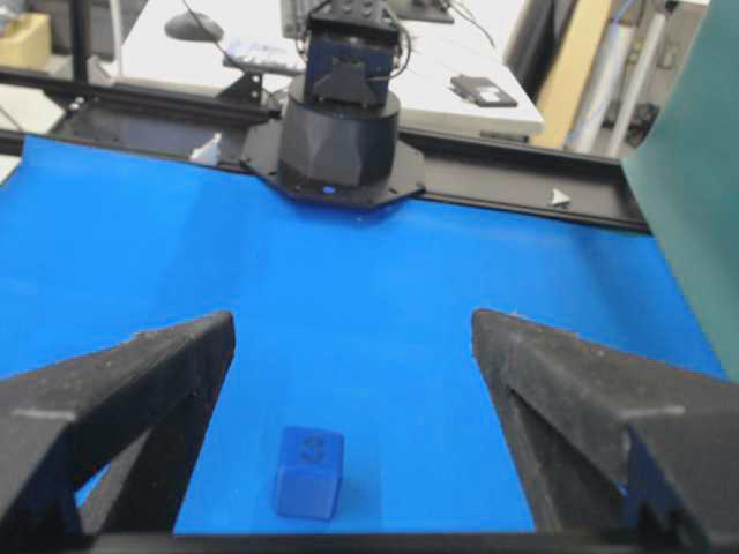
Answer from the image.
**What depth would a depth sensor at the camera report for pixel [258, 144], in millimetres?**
812 mm.

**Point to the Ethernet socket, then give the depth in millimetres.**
I can't spot any Ethernet socket.

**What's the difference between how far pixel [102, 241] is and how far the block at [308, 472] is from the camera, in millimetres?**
210 mm.

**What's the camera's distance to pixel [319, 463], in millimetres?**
445 mm.

